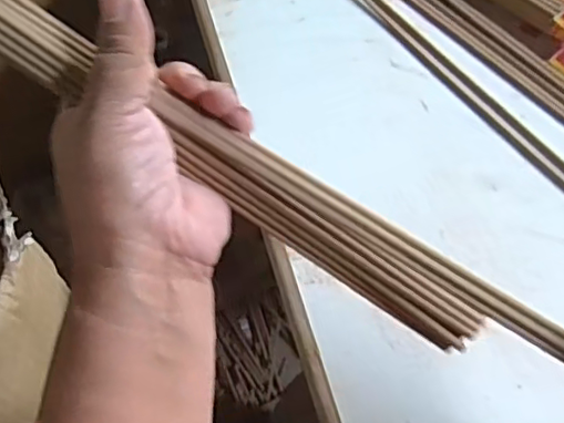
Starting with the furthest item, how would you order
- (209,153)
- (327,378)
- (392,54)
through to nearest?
1. (392,54)
2. (327,378)
3. (209,153)

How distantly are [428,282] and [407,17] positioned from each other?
0.263 metres

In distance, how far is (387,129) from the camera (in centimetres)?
44.1

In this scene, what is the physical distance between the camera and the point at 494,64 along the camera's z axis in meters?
0.466

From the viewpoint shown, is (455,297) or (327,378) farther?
(327,378)

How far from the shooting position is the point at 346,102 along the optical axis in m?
0.448

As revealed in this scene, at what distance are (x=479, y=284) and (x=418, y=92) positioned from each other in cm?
21.0

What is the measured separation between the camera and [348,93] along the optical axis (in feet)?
1.478

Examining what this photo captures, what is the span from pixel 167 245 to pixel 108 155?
0.131 feet

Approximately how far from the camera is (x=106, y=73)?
0.245 meters

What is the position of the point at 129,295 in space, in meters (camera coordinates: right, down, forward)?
(-0.056, 0.030, 0.238)

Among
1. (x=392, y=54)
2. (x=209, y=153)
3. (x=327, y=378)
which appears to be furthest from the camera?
(x=392, y=54)

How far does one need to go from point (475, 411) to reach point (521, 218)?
0.387 ft

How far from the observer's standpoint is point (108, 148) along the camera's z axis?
24.0cm

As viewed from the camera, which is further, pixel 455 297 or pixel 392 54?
pixel 392 54

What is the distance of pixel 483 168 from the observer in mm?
434

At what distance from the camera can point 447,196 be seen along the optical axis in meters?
0.422

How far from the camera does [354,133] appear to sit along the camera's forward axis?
0.438 meters

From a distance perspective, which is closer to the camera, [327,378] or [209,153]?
[209,153]

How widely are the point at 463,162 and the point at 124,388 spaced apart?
0.273 meters

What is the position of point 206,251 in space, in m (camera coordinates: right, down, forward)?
(-0.030, 0.015, 0.261)

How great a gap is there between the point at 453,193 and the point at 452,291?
6.13 inches

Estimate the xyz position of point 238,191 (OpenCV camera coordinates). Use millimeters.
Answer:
(-19, -9, 272)
